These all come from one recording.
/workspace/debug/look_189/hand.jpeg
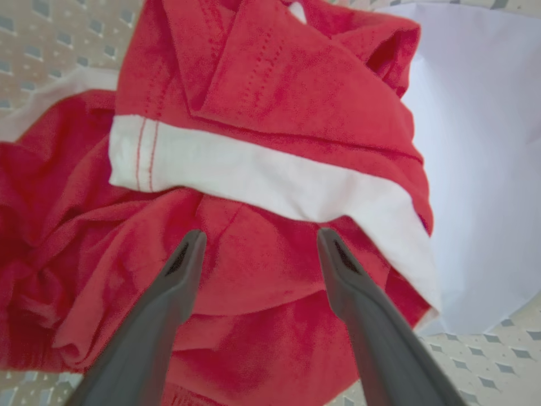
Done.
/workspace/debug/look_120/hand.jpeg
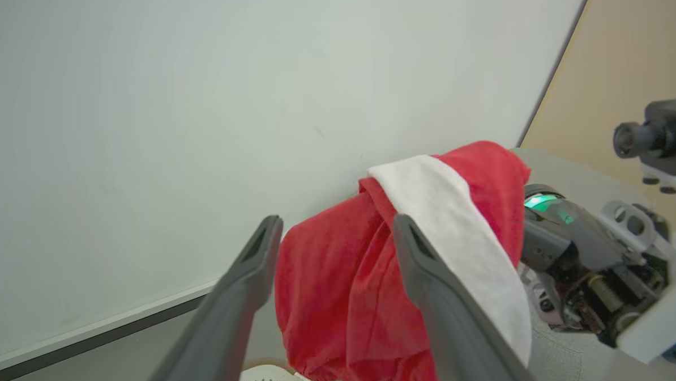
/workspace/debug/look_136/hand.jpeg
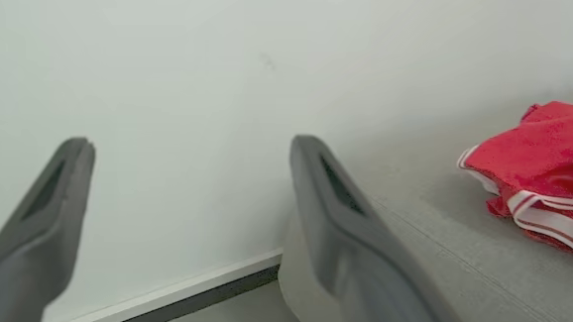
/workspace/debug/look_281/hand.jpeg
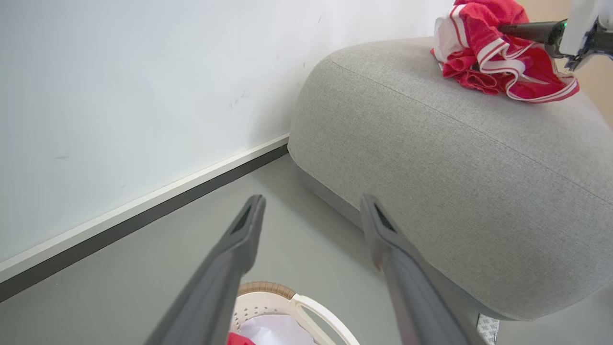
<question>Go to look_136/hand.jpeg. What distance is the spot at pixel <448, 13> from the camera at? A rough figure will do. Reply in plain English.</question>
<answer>I'd say 90 cm.</answer>
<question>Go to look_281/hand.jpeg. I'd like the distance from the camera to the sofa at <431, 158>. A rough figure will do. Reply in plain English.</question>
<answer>It's roughly 33 cm from the lens.</answer>
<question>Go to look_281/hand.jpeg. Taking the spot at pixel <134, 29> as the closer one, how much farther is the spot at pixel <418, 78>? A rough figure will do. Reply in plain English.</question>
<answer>7 cm more distance.</answer>
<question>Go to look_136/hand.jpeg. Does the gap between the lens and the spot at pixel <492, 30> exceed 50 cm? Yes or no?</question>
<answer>Yes</answer>
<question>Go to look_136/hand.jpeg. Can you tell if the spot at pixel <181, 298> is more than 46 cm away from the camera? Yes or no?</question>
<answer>Yes</answer>
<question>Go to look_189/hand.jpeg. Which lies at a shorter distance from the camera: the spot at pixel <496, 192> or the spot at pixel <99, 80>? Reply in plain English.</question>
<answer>I'd say the spot at pixel <99, 80>.</answer>
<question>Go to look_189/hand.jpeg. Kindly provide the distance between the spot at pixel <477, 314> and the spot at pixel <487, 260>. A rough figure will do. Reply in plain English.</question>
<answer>~3 cm</answer>
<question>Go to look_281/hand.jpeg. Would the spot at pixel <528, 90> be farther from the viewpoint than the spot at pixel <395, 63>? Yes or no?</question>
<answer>No</answer>
